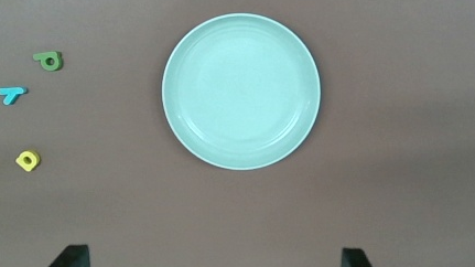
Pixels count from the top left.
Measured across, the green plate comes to 20.0 cm.
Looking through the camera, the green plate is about 55.5 cm away.
